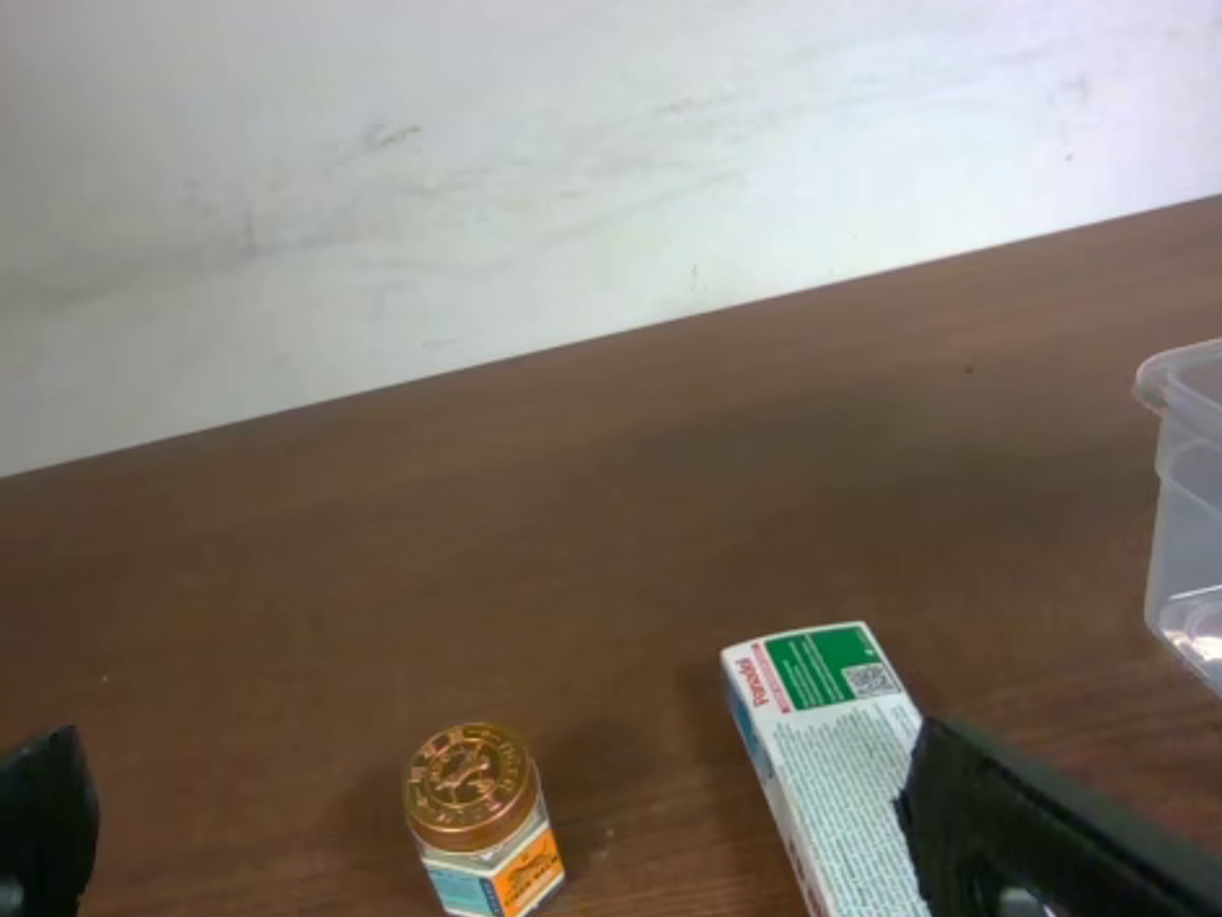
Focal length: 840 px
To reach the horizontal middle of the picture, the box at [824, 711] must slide left.
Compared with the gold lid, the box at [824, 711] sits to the right in the photo.
